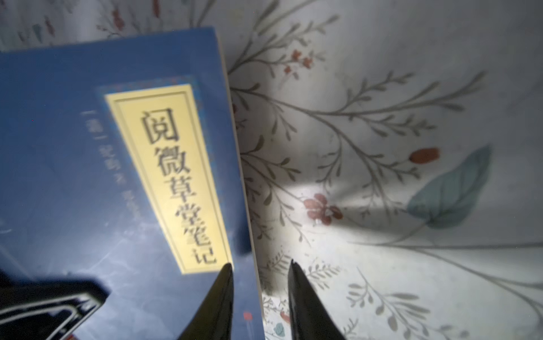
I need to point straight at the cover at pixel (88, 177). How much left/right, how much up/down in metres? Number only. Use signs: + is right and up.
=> -0.077, +0.047
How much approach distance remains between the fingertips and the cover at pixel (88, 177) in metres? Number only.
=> 0.009
